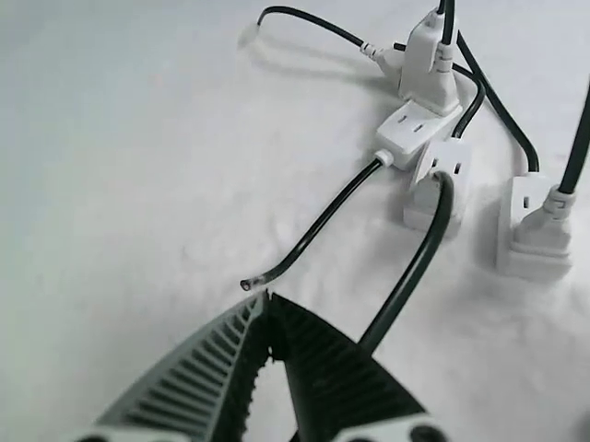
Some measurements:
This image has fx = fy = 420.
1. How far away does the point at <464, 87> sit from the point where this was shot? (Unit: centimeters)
Looks like 24.5 cm.
